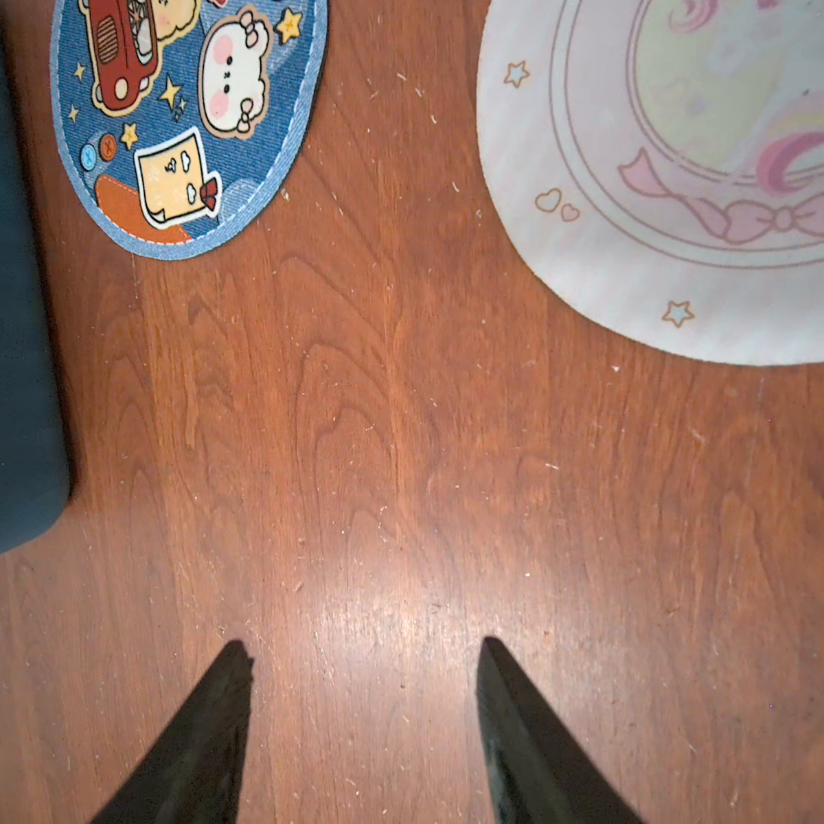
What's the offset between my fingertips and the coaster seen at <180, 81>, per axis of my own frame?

0.093 m to the left, 0.119 m up, 0.201 m forward

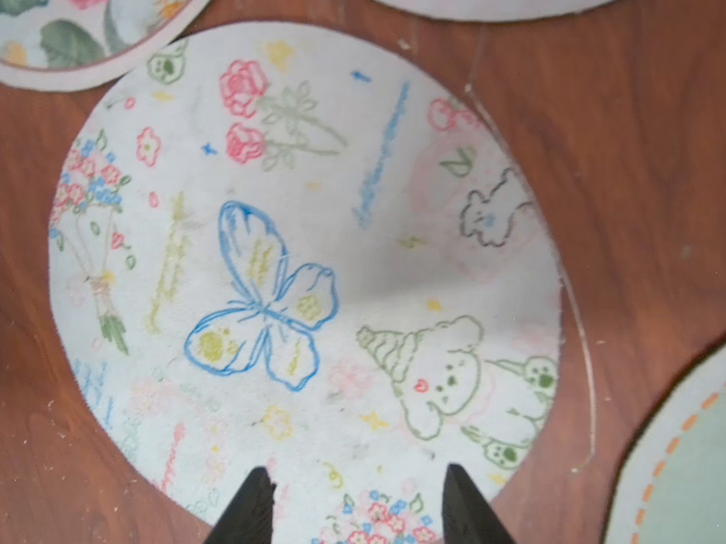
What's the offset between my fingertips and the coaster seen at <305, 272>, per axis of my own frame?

0.020 m to the left, 0.025 m up, 0.056 m forward

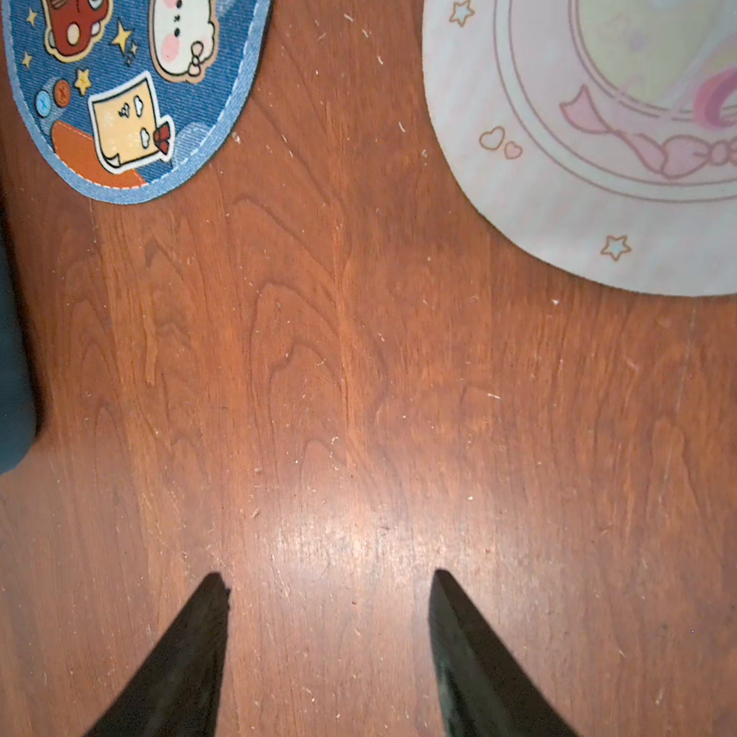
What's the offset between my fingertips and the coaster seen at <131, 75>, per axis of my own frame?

0.102 m to the left, 0.115 m up, 0.181 m forward

